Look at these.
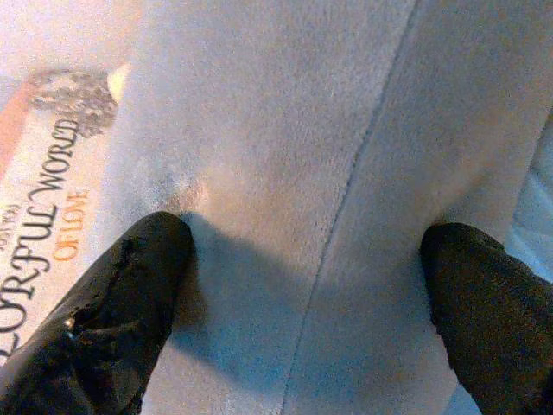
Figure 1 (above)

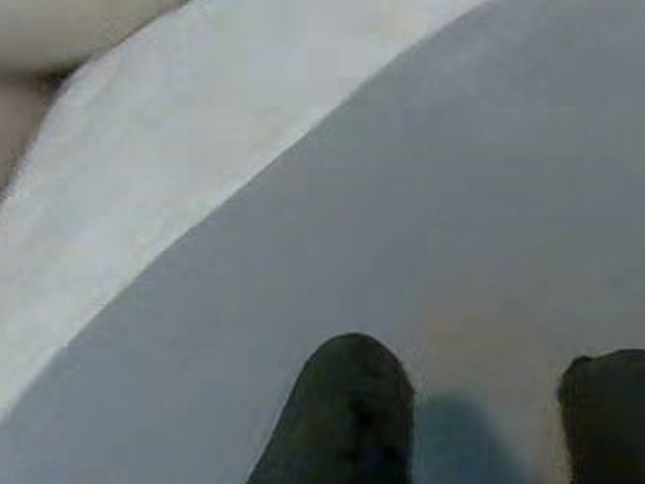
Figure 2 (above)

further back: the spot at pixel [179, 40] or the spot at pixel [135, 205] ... the spot at pixel [179, 40]
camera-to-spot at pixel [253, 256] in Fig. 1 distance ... 8.8 centimetres
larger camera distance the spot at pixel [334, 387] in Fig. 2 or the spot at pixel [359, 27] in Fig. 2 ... the spot at pixel [359, 27] in Fig. 2
